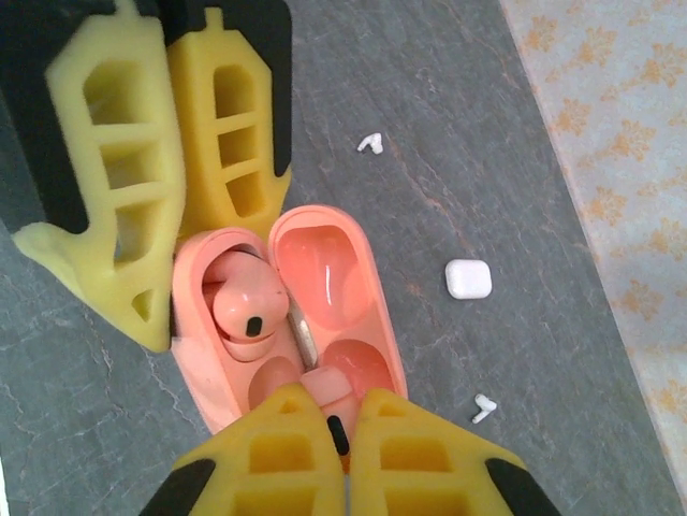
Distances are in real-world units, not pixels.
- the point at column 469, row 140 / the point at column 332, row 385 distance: 53 centimeters
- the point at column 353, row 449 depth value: 7 centimeters
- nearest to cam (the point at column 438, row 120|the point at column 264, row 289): the point at column 264, row 289
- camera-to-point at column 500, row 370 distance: 48 centimeters
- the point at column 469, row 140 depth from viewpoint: 56 centimeters
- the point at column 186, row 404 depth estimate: 32 centimeters
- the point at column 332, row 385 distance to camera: 9 centimeters
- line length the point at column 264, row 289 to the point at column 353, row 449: 3 centimeters
